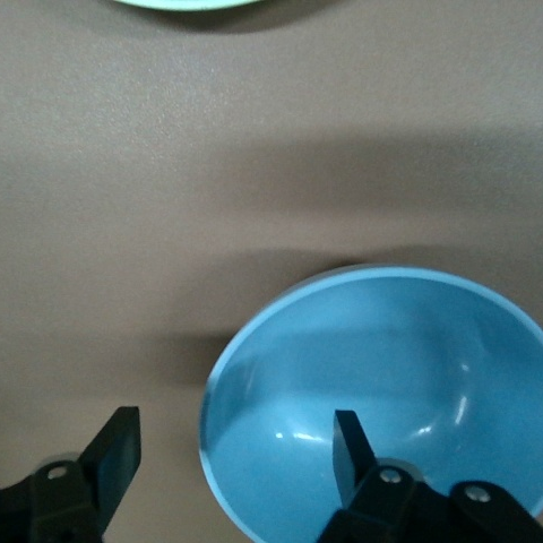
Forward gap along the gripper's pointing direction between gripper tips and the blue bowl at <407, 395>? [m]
Around 0.040 m to go.
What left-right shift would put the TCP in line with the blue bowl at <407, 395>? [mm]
Something like 77 mm to the right.
